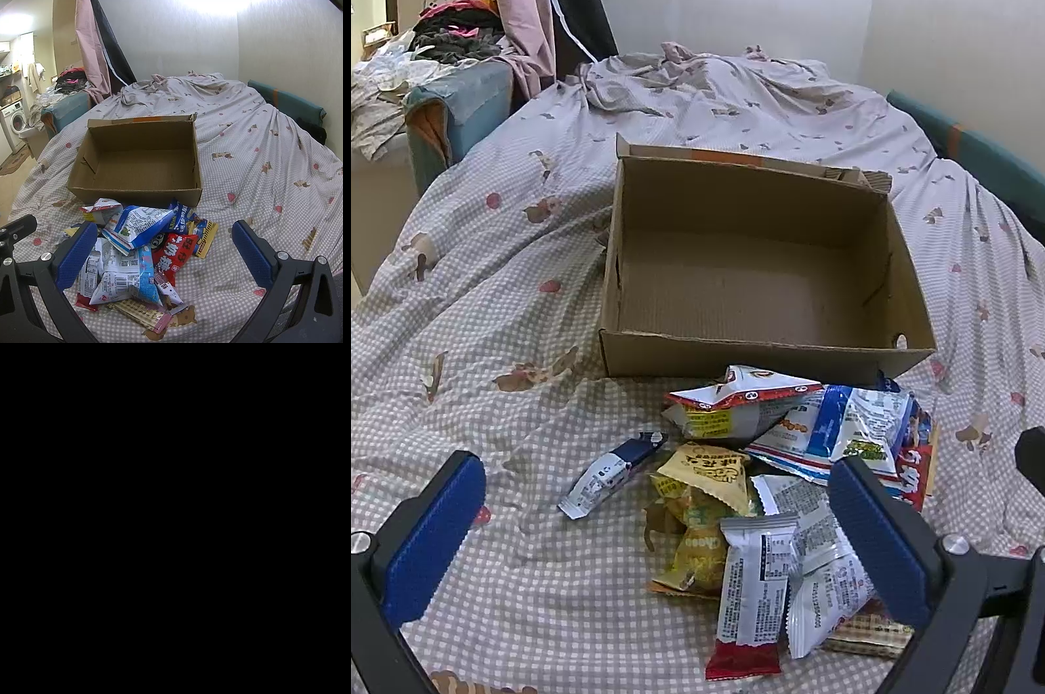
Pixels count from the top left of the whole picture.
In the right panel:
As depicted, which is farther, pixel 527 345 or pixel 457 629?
pixel 527 345

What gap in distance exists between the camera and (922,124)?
3.947 feet

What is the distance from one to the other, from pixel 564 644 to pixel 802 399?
0.221 metres

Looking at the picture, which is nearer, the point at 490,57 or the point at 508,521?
the point at 508,521

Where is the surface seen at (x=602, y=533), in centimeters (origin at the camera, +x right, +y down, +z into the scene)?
(-6.1, 12.5, 24.5)

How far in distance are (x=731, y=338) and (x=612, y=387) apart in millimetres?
128

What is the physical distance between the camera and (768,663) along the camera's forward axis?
18.6 centimetres

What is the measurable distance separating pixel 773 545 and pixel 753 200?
324 mm

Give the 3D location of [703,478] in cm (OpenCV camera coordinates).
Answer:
(0.4, 7.5, 22.2)

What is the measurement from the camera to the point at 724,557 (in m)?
0.213

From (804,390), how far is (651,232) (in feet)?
0.880

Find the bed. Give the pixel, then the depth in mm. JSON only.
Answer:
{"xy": [522, 261], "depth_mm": 412}

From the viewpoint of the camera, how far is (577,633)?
7.73 inches

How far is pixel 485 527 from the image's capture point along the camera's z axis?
231 mm

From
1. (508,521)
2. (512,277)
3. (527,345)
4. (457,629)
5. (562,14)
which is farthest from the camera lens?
(562,14)

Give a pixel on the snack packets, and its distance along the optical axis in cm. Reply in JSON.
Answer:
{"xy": [760, 566], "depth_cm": 20.2}

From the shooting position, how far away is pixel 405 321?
0.328 m

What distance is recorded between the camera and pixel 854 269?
454mm

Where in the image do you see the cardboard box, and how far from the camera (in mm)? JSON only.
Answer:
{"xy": [758, 261], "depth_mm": 442}

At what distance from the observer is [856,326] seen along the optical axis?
1.402 ft
